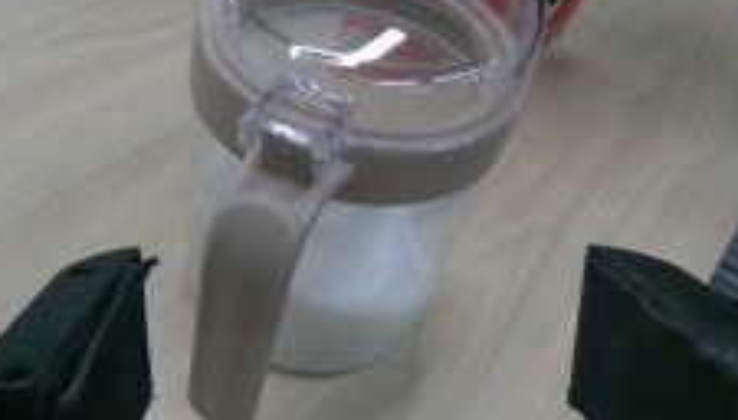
Operator: How far is point (555,408) from where the picture was taken, in centimetres?
Robot: 22.4 cm
Operator: Of point (398,86) and point (27,211), which lies nearer to the camera?
Robot: point (398,86)
Operator: Give the range difference of point (447,372) relative to point (526,44). Report lengths in centimetres.
Robot: 4.3 cm
